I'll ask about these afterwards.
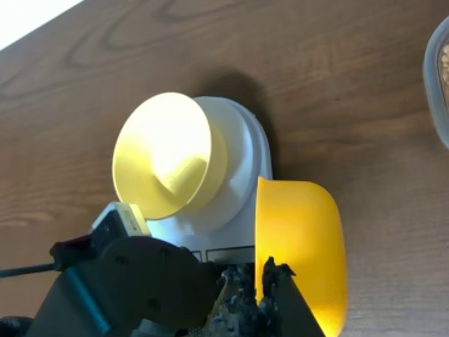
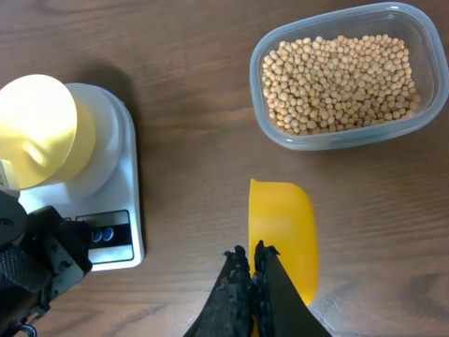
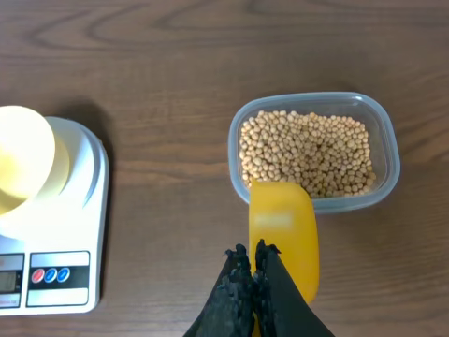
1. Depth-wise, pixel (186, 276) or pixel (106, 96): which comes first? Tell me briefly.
Pixel (186, 276).
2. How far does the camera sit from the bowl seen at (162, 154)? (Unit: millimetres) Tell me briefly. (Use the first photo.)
414 millimetres, roughly.
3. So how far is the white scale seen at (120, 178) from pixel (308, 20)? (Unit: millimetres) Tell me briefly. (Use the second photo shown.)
Around 252 millimetres, point to point.
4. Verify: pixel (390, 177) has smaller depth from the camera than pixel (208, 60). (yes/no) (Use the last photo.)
Yes
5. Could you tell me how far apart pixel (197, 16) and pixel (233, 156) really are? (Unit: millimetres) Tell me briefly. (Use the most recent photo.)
267 millimetres or so.
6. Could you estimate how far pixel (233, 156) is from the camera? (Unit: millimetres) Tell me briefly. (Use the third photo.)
Estimated at 295 millimetres.
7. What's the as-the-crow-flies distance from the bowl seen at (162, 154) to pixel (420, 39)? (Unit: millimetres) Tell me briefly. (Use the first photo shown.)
It's about 269 millimetres.
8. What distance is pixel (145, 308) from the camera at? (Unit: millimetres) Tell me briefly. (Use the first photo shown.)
It's about 167 millimetres away.
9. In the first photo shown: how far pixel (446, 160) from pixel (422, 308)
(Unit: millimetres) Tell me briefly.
approx 118 millimetres
